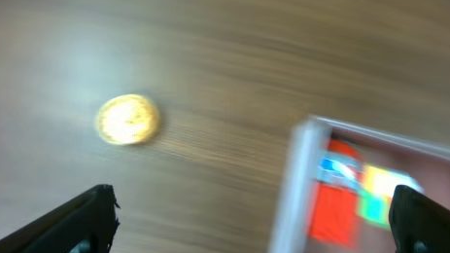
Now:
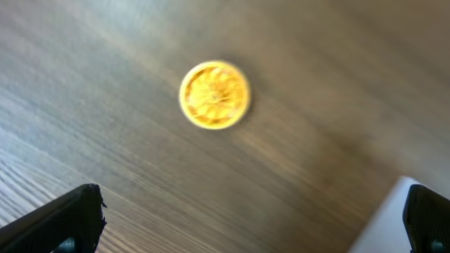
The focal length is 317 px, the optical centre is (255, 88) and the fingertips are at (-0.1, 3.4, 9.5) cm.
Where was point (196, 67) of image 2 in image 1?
[107, 103]
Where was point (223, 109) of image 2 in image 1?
[137, 127]
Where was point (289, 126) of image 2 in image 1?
[201, 127]
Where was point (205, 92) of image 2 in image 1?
[117, 118]
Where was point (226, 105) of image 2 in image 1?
[139, 123]
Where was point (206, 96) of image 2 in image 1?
[119, 121]
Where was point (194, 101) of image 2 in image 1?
[109, 127]
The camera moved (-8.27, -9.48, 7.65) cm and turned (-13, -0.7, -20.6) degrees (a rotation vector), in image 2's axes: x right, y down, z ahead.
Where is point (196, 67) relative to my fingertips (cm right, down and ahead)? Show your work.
Match in image 1: (107, 103)
Lens distortion: small
Without the rotation = (107, 103) rotated by (13, 0.7, 20.6) degrees = (124, -22)
Parallax in y = -22 - 67 = -89 px
Pixels from centre = -22 - 88 = -110 px
Depth = (focal length * move down - pixels from centre * move ahead) / parallax = (317 * (-9.48) - (-110) * 7.65) / (-89) = (-3005.16 - (-841.5)) / (-89) = -2163.66 / (-89) = 24.3 cm
Right of the camera = (x - centre x) * depth / focal length = (196 - 255) * 24.3 / 317 = -4.5 cm
Down from the camera = (y - centre y) * depth / focal length = (67 - 88) * 24.3 / 317 = -1.6 cm
From the fingertips = (right, down, depth) - fingertips = (-4.5, -1.6, 24.3) - (-0.1, 3.4, 9.5) = (-4.4, -5.0, 14.8) cm
Between the fingers? no
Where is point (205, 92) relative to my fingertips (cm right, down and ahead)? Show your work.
Match in image 1: (117, 118)
Lens distortion: small
Without the rotation = (117, 118) rotated by (13, 0.7, 20.6) degrees = (130, -4)
Parallax in y = -4 - 92 = -96 px
Pixels from centre = -4 - 88 = -92 px
Depth = (focal length * move down - pixels from centre * move ahead) / parallax = (317 * (-9.48) - (-92) * 7.65) / (-96) = (-3005.16 - (-703.8)) / (-96) = -2301.36 / (-96) = 24.0 cm
Right of the camera = (x - centre x) * depth / focal length = (205 - 255) * 24.0 / 317 = -3.8 cm
Down from the camera = (y - centre y) * depth / focal length = (92 - 88) * 24.0 / 317 = 0.3 cm
From the fingertips = (right, down, depth) - fingertips = (-3.8, 0.3, 24.0) - (-0.1, 3.4, 9.5) = (-3.7, -3.1, 14.5) cm
Between the fingers? no
